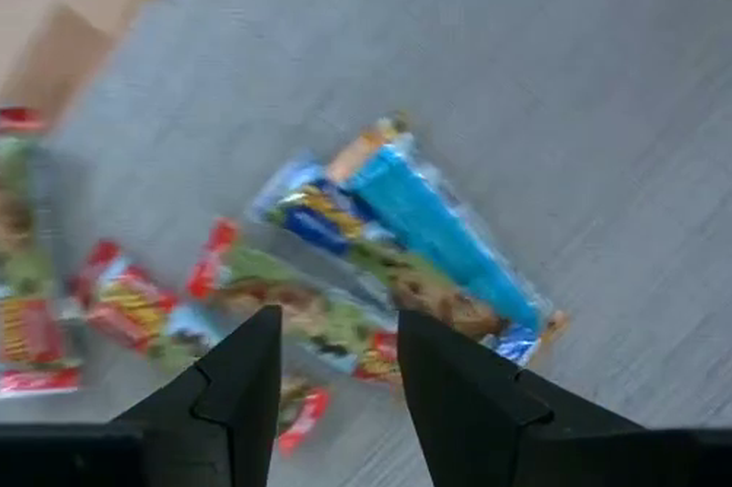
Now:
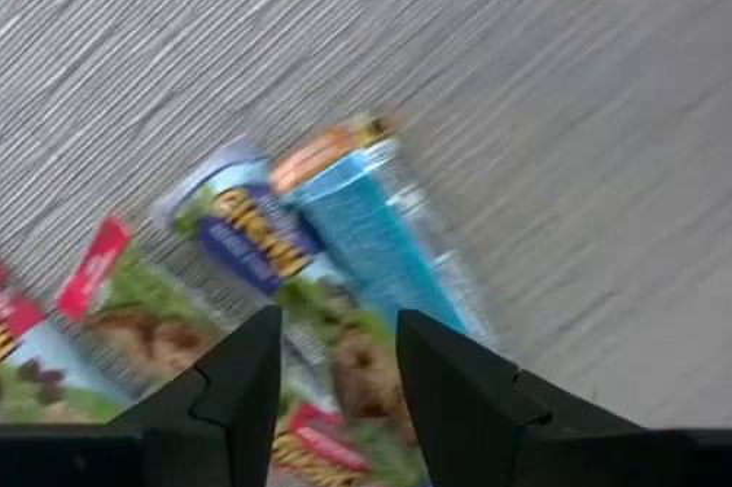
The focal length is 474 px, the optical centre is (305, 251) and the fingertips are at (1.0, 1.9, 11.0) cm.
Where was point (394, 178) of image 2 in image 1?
[413, 160]
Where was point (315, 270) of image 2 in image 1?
[370, 232]
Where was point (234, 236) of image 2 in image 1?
[309, 219]
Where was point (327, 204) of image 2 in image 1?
[370, 186]
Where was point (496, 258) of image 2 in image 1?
[495, 205]
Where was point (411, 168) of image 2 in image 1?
[424, 151]
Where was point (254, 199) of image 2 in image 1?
[318, 190]
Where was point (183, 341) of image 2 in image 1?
[285, 298]
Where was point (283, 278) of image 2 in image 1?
[349, 241]
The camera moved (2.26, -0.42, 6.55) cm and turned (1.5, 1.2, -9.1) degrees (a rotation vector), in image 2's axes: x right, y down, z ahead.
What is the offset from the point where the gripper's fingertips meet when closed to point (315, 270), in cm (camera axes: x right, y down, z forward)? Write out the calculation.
Match in image 1: (370, 232)
Lens distortion: small
Corrected for the turn = (370, 232) rotated by (-1.5, -1.2, 9.1) degrees = (361, 254)
Shift in x = 361 - 315 = 46 px
Pixels from centre = 361 - 305 = 56 px
Depth = (focal length * move right - pixels from centre * move ahead) / shift = (474 * 2.26 - 56 * 6.55) / 46 = (1071.24 - 366.8) / 46 = 704.44 / 46 = 15.3 cm
Right of the camera = (x - centre x) * depth / focal length = (315 - 305) * 15.3 / 474 = 0.3 cm
Down from the camera = (y - centre y) * depth / focal length = (270 - 251) * 15.3 / 474 = 0.6 cm
Offset = (right, down, depth) - fingertips = (0.3, 0.6, 15.3) - (1.0, 1.9, 11.0) = (-0.7, -1.3, 4.3) cm
Between the fingers? no
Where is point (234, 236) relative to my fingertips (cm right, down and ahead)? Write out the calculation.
Match in image 1: (309, 219)
Lens distortion: small
Corrected for the turn = (309, 219) rotated by (-1.5, -1.2, 9.1) degrees = (303, 232)
Shift in x = 303 - 234 = 69 px
Pixels from centre = 303 - 305 = -2 px
Depth = (focal length * move right - pixels from centre * move ahead) / shift = (474 * 2.26 - (-2) * 6.55) / 69 = (1071.24 - (-13.1)) / 69 = 1084.34 / 69 = 15.7 cm
Right of the camera = (x - centre x) * depth / focal length = (234 - 305) * 15.7 / 474 = -2.4 cm
Down from the camera = (y - centre y) * depth / focal length = (236 - 251) * 15.7 / 474 = -0.5 cm
Offset = (right, down, depth) - fingertips = (-2.4, -0.5, 15.7) - (1.0, 1.9, 11.0) = (-3.4, -2.4, 4.7) cm
Between the fingers? no
